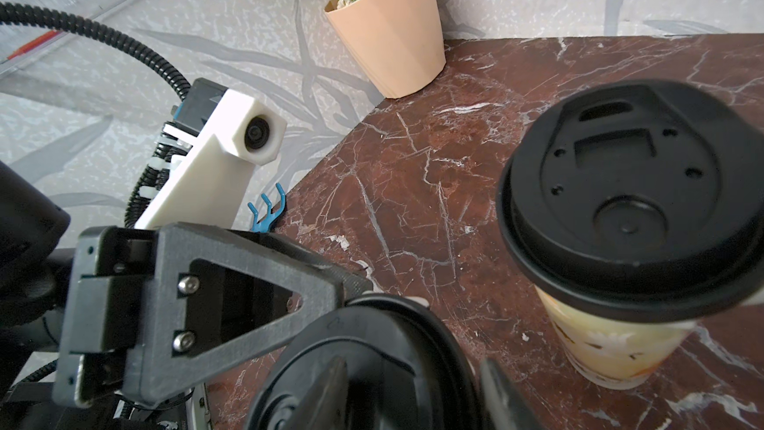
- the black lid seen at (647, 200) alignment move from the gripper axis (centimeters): right 7.4, then up 4.6
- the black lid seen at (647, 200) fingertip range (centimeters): 9.0
